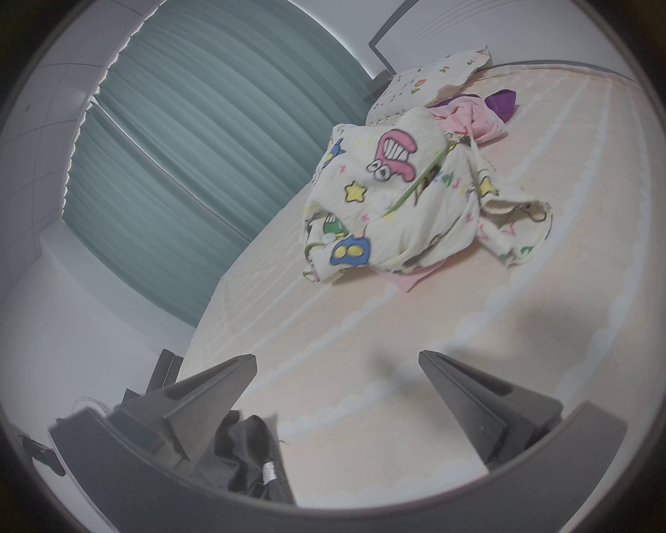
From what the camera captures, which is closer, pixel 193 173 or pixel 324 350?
pixel 324 350

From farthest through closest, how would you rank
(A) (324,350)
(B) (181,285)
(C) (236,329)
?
(B) (181,285), (C) (236,329), (A) (324,350)

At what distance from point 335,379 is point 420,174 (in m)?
0.19

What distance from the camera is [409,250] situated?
0.400 feet

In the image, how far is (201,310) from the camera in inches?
73.98

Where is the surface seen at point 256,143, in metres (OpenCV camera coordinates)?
(-0.581, -0.934, 1.137)

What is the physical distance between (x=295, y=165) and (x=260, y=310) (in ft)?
4.23

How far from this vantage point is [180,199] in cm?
120.6

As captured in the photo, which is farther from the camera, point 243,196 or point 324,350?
point 243,196

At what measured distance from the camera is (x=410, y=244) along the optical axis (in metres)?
0.12

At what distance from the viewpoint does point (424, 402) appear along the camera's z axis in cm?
9.7

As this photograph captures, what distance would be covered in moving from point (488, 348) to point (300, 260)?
340mm

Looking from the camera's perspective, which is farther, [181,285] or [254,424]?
[181,285]

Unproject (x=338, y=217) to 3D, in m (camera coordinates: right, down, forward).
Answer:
(0.006, -0.050, 0.176)

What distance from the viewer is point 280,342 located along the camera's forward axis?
251 mm

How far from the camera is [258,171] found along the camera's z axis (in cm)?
125.8

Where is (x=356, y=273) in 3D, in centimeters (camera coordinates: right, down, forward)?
(2.9, 0.8, 22.9)

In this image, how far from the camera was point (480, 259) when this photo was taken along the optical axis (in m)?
0.13

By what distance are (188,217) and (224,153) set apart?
649 millimetres

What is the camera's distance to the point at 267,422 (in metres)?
0.17

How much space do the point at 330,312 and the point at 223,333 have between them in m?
0.43

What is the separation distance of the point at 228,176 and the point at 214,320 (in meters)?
1.15

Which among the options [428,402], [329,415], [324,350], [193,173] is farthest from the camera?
[193,173]
